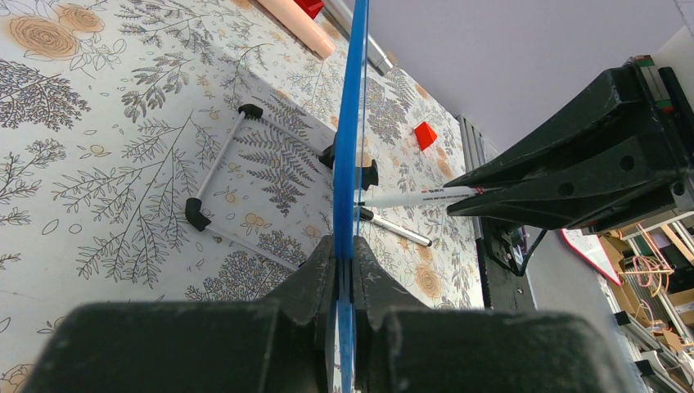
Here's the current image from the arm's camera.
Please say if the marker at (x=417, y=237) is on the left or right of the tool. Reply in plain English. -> Right, no doubt.
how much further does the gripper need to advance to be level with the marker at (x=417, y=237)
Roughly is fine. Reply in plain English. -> The marker at (x=417, y=237): 16cm.
